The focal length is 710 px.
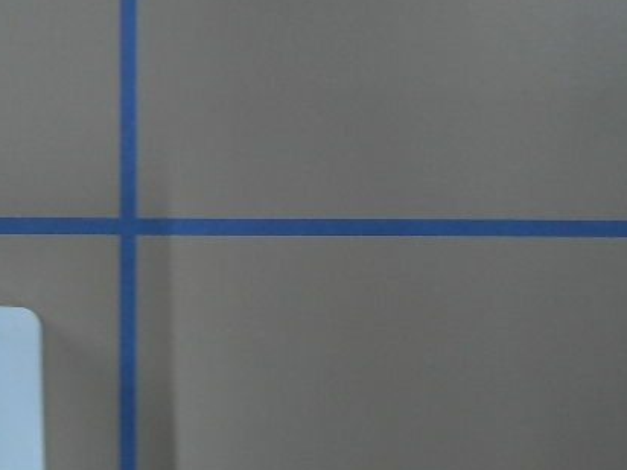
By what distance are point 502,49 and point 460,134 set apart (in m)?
0.058

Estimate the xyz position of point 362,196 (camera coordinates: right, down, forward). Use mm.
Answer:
(29, -23, 423)

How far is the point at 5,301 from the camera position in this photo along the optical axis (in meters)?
0.407

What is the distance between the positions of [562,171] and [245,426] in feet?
0.792

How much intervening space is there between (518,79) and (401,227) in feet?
0.375

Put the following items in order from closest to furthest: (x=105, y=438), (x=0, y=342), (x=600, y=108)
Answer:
(x=0, y=342) < (x=105, y=438) < (x=600, y=108)

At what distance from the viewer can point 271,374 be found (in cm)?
41.5

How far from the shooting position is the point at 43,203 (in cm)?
41.1

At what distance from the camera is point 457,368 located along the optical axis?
0.422 m

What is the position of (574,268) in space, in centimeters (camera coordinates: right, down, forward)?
(15.5, 2.0, 42.9)

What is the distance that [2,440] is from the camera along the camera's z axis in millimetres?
331

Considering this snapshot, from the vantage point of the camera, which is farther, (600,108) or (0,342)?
(600,108)

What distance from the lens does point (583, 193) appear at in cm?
43.2

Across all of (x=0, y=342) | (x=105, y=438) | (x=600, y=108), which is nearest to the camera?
(x=0, y=342)

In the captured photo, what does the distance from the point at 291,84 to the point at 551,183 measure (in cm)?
16.6

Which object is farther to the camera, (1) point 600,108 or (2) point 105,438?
(1) point 600,108

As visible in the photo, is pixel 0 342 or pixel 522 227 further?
pixel 522 227

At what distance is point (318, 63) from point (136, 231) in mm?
148

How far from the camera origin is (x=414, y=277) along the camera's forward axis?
423 millimetres

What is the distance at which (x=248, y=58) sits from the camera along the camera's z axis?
42.2 cm

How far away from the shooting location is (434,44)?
1.409 ft

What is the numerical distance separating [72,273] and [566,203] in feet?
0.973

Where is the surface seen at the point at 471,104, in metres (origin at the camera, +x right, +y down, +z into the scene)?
(0.094, -0.079, 0.429)
